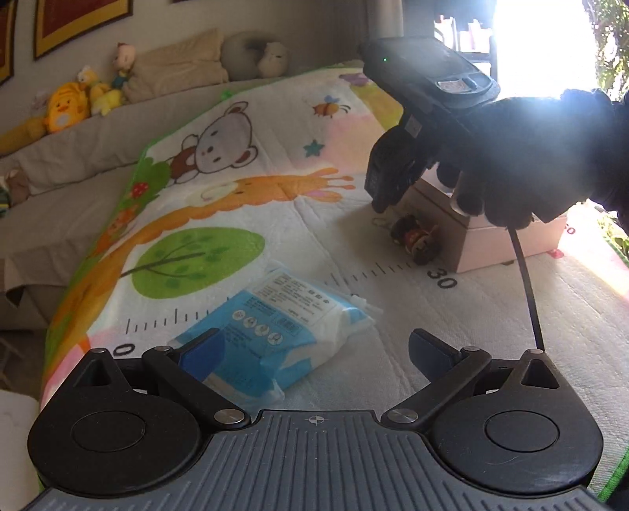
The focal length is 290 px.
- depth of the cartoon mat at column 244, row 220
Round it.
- 15 in
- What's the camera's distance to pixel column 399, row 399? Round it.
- 7 in
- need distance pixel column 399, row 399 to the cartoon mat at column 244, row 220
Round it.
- 12 in
